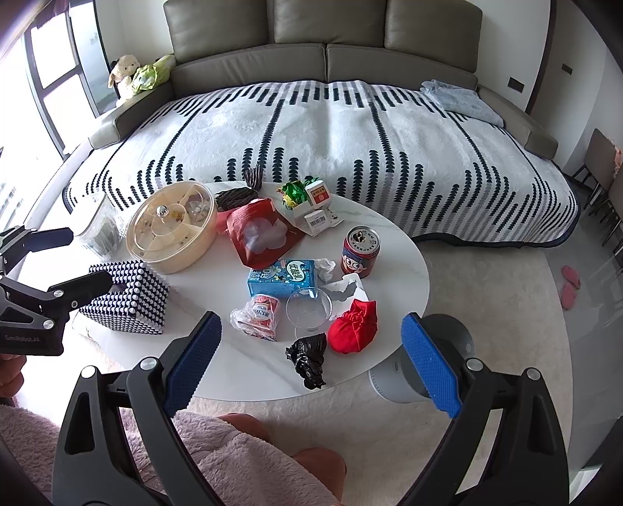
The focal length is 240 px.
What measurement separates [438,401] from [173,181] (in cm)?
85.1

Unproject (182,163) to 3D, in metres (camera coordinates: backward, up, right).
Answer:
(-0.669, 0.286, -0.423)

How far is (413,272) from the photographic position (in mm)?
468

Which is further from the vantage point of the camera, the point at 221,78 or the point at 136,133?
the point at 221,78

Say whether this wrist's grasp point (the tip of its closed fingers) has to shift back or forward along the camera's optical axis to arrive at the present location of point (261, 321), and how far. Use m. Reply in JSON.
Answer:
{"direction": "forward", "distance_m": 0.239}

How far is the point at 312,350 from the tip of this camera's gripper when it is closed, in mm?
254

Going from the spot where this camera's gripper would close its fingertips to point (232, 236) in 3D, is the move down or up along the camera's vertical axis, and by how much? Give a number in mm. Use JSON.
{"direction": "up", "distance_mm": 63}

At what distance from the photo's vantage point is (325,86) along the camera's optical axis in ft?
3.34

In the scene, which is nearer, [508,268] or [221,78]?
[508,268]

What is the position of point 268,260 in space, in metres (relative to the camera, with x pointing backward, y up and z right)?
(-0.442, -0.018, -0.080)

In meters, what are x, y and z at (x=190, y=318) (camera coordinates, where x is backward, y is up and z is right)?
(-0.419, -0.133, -0.237)

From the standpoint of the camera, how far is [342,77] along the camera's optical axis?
3.423 ft

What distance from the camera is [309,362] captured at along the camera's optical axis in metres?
0.34

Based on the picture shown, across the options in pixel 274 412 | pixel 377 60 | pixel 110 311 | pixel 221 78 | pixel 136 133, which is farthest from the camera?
pixel 221 78

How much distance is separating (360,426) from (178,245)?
0.75m

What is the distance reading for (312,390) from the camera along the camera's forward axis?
34.9 centimetres

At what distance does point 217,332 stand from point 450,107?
1.23 metres

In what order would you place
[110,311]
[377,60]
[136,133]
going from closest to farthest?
1. [110,311]
2. [136,133]
3. [377,60]

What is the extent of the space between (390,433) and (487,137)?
1206 mm

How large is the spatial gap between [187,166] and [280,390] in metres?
0.69

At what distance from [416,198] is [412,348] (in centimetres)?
70.9

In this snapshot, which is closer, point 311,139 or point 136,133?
point 311,139

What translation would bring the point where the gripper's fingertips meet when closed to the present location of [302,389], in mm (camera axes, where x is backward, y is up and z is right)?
(-223, -194, -15)

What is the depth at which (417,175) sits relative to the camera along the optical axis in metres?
0.65

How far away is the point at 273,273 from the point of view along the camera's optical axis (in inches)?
16.46

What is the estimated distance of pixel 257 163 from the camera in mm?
659

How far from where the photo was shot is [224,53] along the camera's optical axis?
37.16 inches
